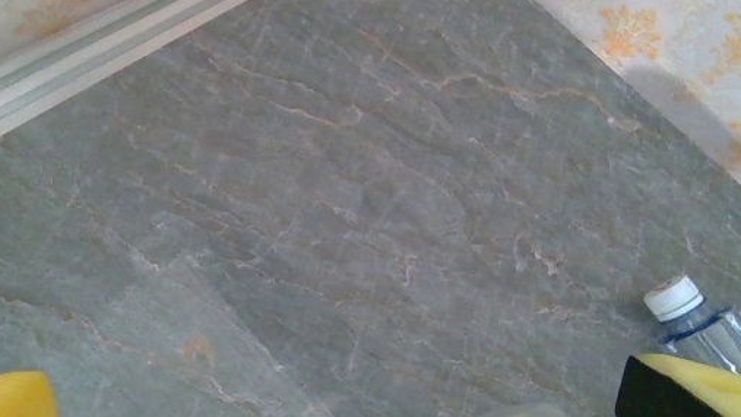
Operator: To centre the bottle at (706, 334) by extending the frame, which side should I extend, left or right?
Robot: right
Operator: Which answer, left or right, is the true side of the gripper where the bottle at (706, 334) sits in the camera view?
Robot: right
